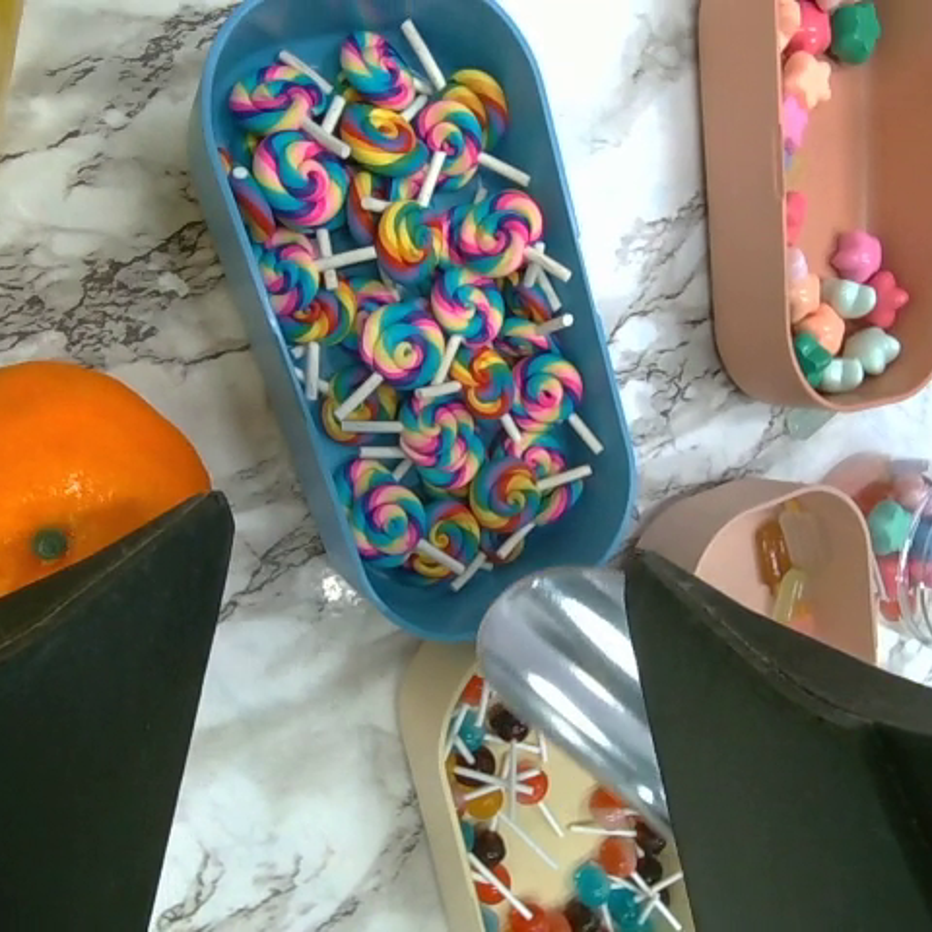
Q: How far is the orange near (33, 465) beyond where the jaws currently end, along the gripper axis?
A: 21 millimetres
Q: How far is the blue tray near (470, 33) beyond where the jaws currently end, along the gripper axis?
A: 165 millimetres
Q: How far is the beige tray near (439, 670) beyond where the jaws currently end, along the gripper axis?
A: 29 millimetres
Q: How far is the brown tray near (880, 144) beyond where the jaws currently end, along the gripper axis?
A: 240 millimetres
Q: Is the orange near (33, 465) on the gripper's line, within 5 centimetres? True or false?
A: false
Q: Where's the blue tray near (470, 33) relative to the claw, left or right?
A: right
